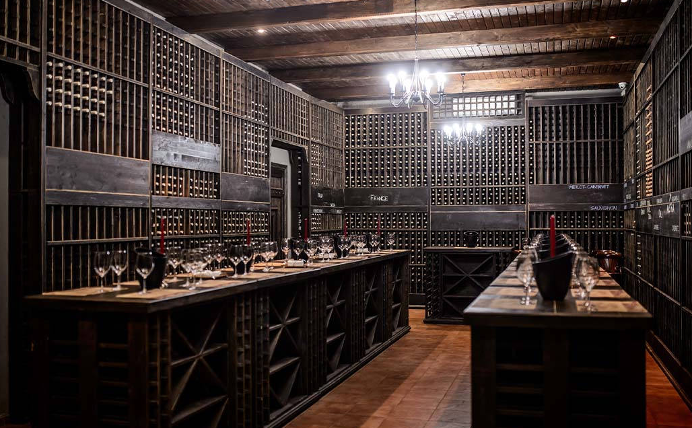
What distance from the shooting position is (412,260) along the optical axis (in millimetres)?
10732

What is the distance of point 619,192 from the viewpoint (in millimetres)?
9813

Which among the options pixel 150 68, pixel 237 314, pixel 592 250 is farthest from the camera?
pixel 592 250

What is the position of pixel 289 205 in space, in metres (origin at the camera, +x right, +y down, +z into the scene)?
(-0.94, -0.14, 10.35)

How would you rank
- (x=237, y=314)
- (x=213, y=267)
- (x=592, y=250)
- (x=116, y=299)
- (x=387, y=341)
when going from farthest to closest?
1. (x=592, y=250)
2. (x=387, y=341)
3. (x=213, y=267)
4. (x=237, y=314)
5. (x=116, y=299)

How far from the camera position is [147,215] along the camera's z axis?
5.75 m

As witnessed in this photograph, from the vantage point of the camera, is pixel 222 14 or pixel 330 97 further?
pixel 330 97

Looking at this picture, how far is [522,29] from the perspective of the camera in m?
6.73

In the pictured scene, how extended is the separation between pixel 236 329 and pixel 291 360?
97 centimetres

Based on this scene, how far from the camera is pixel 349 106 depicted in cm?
1143

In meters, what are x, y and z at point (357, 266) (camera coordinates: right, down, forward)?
(0.10, 0.49, 5.78)

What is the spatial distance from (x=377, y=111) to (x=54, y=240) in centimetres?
730

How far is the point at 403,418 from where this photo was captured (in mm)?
4463

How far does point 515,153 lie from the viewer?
10312 mm

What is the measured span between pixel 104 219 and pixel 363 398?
2.62m

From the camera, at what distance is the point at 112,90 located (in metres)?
5.34

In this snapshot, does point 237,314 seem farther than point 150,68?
No

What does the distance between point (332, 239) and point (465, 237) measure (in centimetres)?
378

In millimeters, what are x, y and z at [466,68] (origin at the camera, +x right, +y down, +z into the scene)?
(1641, -1969, 8338)

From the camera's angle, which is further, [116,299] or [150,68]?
[150,68]

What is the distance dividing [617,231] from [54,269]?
834 cm

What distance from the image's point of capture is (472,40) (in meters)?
6.92

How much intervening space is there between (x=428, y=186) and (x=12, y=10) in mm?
7512
